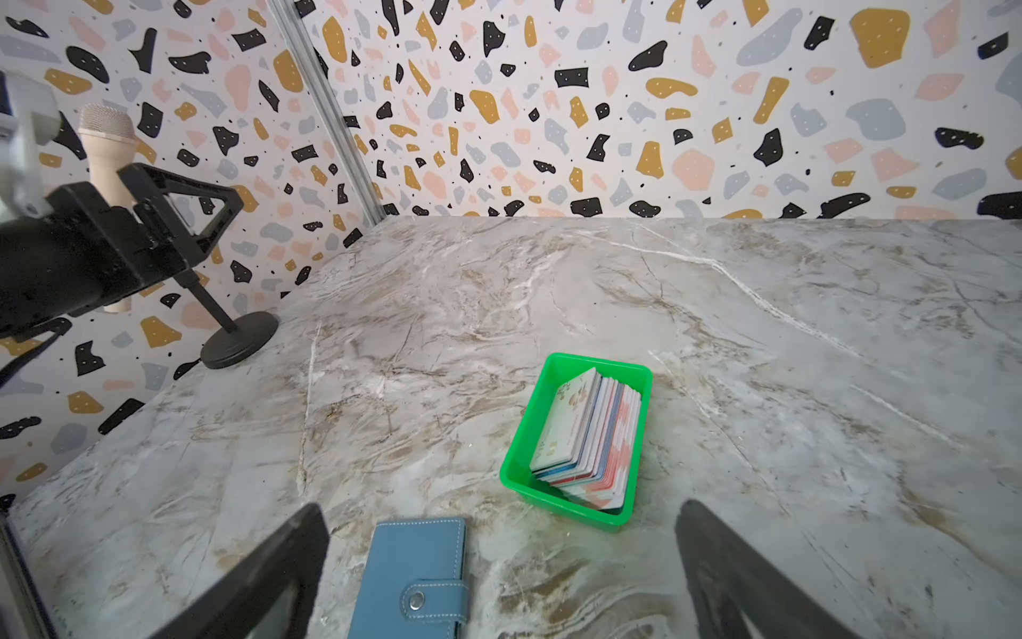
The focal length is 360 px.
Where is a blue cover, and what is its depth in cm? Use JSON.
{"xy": [417, 551], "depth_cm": 27.6}
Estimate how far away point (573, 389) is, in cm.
32.9
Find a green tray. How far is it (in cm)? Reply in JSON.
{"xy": [562, 367], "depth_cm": 34.7}
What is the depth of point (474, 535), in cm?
28.4
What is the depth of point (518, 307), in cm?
48.8
